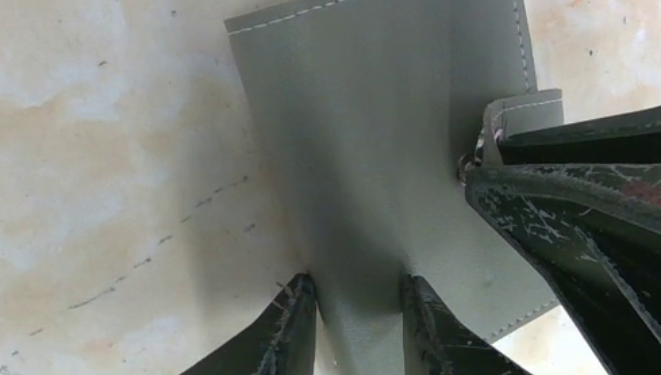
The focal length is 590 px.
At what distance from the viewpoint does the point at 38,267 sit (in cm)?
12.7

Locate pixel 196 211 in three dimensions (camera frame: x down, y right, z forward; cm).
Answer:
(0.6, -3.1, 13.8)

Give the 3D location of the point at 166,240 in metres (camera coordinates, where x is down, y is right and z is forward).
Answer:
(0.012, -0.038, 0.136)

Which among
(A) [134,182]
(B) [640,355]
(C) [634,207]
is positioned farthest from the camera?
(A) [134,182]

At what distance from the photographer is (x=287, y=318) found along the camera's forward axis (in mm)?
111

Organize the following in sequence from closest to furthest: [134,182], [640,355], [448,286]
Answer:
1. [640,355]
2. [134,182]
3. [448,286]

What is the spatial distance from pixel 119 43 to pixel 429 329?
8.6 cm

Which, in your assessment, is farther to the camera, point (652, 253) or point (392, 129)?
point (392, 129)

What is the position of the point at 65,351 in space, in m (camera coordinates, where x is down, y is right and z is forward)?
(0.037, -0.059, 0.132)

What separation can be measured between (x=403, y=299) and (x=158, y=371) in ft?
0.203

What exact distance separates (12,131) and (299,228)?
0.210ft

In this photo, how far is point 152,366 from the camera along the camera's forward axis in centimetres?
14.0

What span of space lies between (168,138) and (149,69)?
0.050 feet

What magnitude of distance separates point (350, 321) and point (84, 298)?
0.064m

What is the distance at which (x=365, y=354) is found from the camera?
0.155 m

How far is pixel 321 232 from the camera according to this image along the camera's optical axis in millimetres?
142

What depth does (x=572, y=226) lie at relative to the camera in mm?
107

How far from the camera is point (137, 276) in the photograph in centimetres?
13.5

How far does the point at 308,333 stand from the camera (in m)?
0.125

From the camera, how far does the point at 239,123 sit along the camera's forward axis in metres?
0.139

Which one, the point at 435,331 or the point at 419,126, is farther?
the point at 419,126

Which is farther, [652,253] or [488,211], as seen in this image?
[488,211]

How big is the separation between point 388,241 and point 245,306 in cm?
4.0
